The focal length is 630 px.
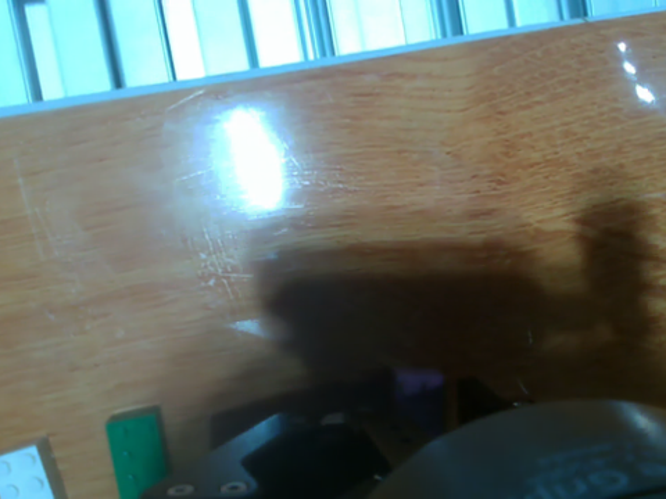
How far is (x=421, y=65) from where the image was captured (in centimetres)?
21.6

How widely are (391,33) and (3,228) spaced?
0.477ft

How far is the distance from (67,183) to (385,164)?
106 mm

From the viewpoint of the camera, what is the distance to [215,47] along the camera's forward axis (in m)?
0.211

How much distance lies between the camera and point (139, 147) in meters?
0.207

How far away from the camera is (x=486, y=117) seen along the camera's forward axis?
0.219 metres

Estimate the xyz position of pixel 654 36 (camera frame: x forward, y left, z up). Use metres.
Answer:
(0.224, -0.112, 0.074)

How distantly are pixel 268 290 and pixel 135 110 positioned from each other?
75mm

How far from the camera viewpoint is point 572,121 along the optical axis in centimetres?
22.2

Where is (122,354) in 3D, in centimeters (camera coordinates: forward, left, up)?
(20.9, 7.1, -3.5)

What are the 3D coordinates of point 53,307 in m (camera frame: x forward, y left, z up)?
(0.206, 0.093, -0.019)

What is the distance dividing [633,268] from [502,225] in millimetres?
50

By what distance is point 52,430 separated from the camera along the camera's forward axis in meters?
0.208

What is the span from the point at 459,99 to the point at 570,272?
7.2 centimetres

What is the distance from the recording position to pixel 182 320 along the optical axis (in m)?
0.211

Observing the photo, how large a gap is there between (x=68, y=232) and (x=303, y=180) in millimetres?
80

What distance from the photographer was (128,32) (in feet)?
0.682

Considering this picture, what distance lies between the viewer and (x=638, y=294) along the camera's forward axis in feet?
0.746
